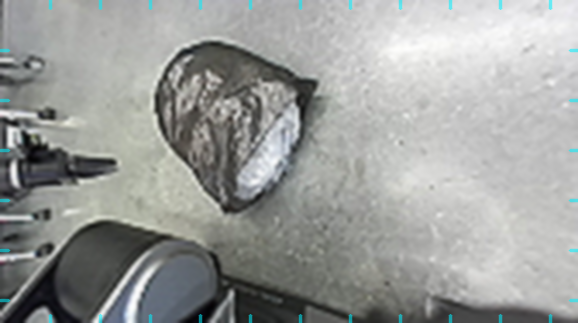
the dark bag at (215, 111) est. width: 31.7 centimeters
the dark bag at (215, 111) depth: 60.8 centimeters
